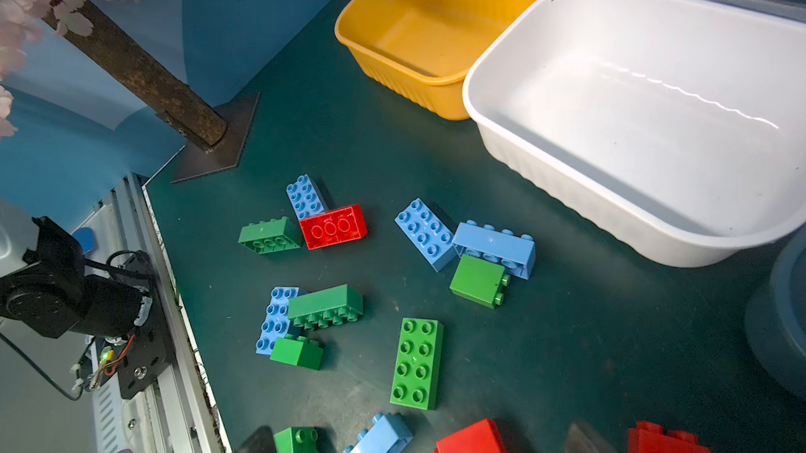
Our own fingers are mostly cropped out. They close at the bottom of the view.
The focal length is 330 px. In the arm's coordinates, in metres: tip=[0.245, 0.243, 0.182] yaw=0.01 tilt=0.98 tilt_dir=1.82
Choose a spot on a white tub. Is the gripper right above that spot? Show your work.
White tub: at (685, 114)
Where the gripper would land: (480, 437)
Error right in the picture ≈ 0.191 m
Error up in the picture ≈ 0.226 m
Picture right, in the arm's axes = (cos(yaw), sin(yaw)) = (cos(0.01), sin(0.01)) = (1.000, 0.010)
Picture up, in the arm's axes = (-sin(yaw), cos(yaw)) = (-0.010, 1.000)
Move = error right * picture right + error up * picture up = 0.191 * (1.000, 0.010) + 0.226 * (-0.010, 1.000) = (0.189, 0.228) m
New position = tip + move = (0.245, 0.243) + (0.189, 0.228) = (0.434, 0.471) m
Length of the move = sqrt(0.189^2 + 0.228^2) = 0.296 m
Lined up (within 0.02 m)? 0.296 >= 0.02, so no
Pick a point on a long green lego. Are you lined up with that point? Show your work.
Long green lego: at (422, 331)
Where the gripper would land: (480, 437)
Error right in the picture ≈ -0.041 m
Error up in the picture ≈ 0.070 m
Picture right, in the arm's axes = (cos(yaw), sin(yaw)) = (cos(0.01), sin(0.01)) = (1.000, 0.010)
Picture up, in the arm's axes = (-sin(yaw), cos(yaw)) = (-0.010, 1.000)
Move = error right * picture right + error up * picture up = -0.041 * (1.000, 0.010) + 0.070 * (-0.010, 1.000) = (-0.042, 0.070) m
New position = tip + move = (0.245, 0.243) + (-0.042, 0.070) = (0.203, 0.313) m
Length of the move = sqrt((-0.042)^2 + 0.070^2) = 0.082 m
Lined up (within 0.02 m)? 0.082 >= 0.02, so no
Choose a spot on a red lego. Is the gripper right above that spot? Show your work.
Red lego: at (331, 228)
Where the gripper would land: (480, 437)
Error right in the picture ≈ -0.143 m
Error up in the picture ≈ 0.186 m
Picture right, in the arm's axes = (cos(yaw), sin(yaw)) = (cos(0.01), sin(0.01)) = (1.000, 0.010)
Picture up, in the arm's axes = (-sin(yaw), cos(yaw)) = (-0.010, 1.000)
Move = error right * picture right + error up * picture up = -0.143 * (1.000, 0.010) + 0.186 * (-0.010, 1.000) = (-0.145, 0.185) m
New position = tip + move = (0.245, 0.243) + (-0.145, 0.185) = (0.100, 0.428) m
Length of the move = sqrt((-0.145)^2 + 0.185^2) = 0.235 m
Lined up (within 0.02 m)? 0.235 >= 0.02, so no
